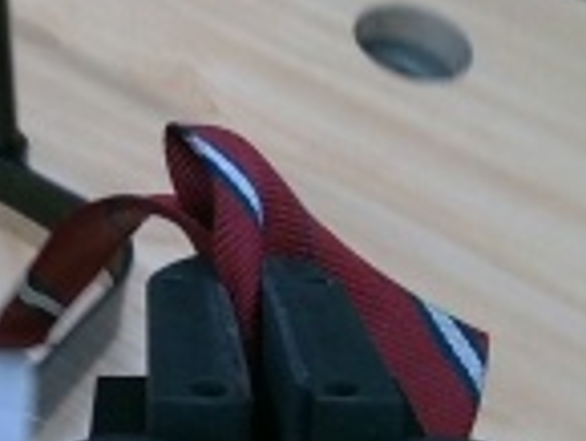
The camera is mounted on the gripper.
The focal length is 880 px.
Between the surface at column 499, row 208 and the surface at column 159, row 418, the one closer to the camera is the surface at column 159, row 418.
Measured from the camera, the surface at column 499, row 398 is 10.5 inches away.
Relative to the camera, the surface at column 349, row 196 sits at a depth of 12.1 inches.
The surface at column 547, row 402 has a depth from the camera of 10.6 inches.
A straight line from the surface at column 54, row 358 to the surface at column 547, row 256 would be 6.8 inches long.
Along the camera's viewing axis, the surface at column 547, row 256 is 12.2 inches out.
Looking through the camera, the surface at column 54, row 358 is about 8.6 inches away.
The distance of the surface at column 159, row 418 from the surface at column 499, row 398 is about 8.2 inches.
